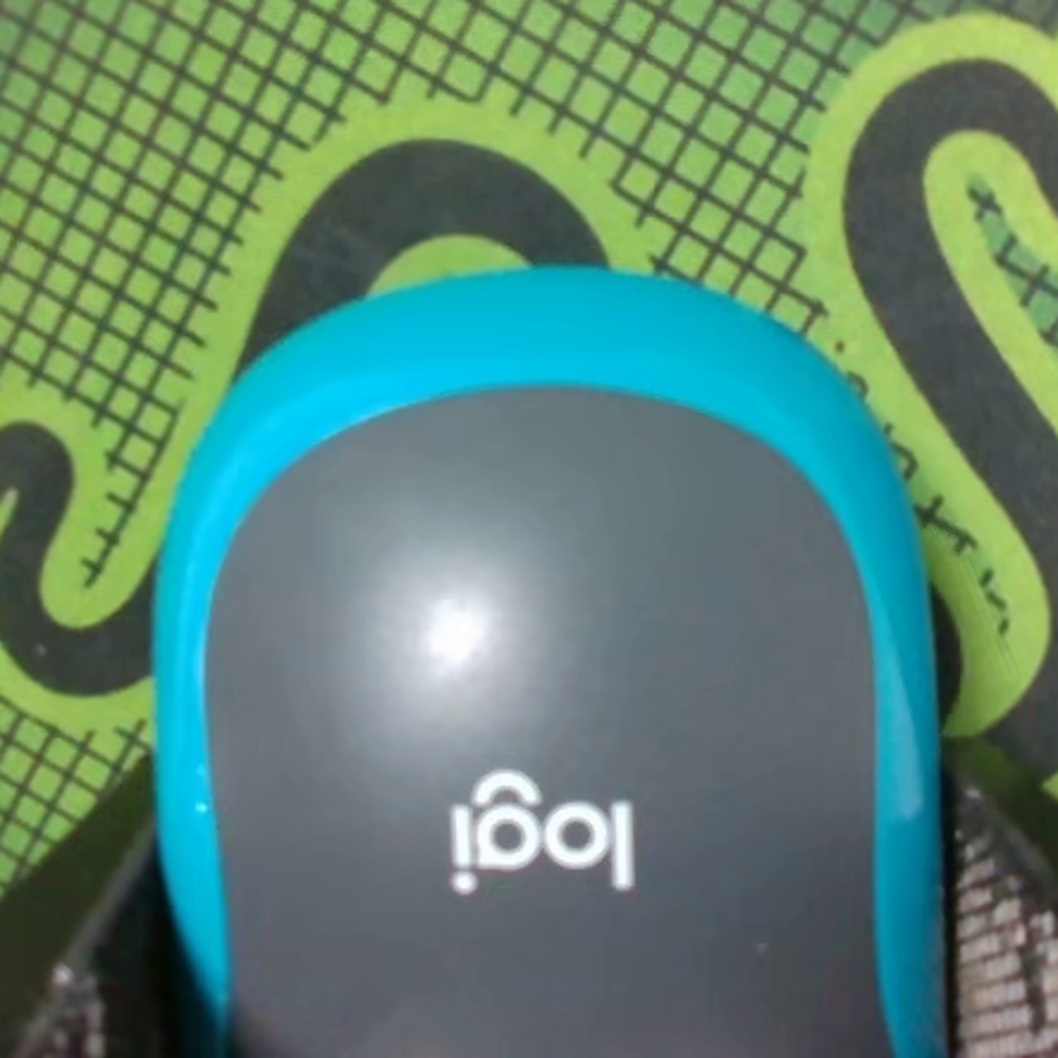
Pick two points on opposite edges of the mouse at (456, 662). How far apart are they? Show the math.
True size ≈ 5.5 cm
Endpoints: (156, 662), (932, 662)
Size in the image = 932 − 156 = 776 px
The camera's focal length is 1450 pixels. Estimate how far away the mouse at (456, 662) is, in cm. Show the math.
Distance from the camera = focal length × true size / size in the image = 1450 × 5.5 / 776 = 10.3 cm
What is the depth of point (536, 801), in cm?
9.6
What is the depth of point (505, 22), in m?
0.133
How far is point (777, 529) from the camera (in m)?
0.100
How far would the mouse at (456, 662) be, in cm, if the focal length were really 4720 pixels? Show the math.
Distance from the camera = focal length × true size / size in the image = 4720 × 5.5 / 776 = 33.5 cm
